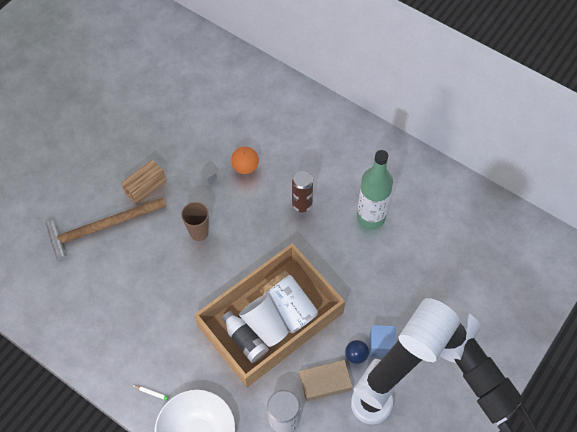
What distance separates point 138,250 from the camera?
212.4 centimetres

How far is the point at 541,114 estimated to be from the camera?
1.891 meters

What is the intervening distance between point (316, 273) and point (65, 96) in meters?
0.915

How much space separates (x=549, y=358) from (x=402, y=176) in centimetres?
107.4

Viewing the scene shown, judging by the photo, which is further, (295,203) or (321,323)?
(295,203)

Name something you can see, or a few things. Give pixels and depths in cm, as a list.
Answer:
- cup (195,217): 212.2 cm

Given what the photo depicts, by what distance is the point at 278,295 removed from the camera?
76.30 inches

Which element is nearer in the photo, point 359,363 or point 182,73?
point 359,363

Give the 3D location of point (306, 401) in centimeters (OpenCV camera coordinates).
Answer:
(4.3, 43.4, 193.7)

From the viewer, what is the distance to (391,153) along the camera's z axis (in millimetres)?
2254

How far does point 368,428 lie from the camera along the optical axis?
1908 millimetres

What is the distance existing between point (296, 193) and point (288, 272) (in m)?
0.201

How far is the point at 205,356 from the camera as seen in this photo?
1.992 metres

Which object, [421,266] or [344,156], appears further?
[344,156]

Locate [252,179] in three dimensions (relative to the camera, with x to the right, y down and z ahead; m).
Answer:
(-0.098, -0.098, 2.219)

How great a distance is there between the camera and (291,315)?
6.350 ft

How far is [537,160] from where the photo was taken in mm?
2026

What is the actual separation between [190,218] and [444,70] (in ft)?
2.391
